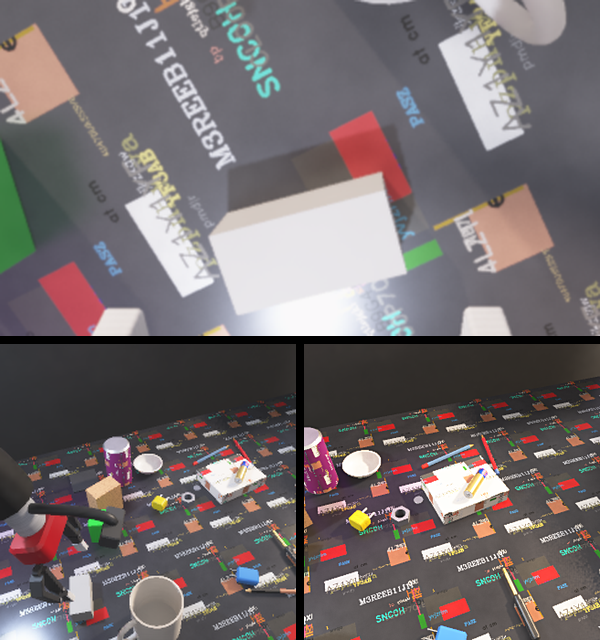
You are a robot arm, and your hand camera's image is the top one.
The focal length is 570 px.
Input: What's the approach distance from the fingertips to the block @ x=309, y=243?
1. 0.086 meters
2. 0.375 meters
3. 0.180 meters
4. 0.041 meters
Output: 1.
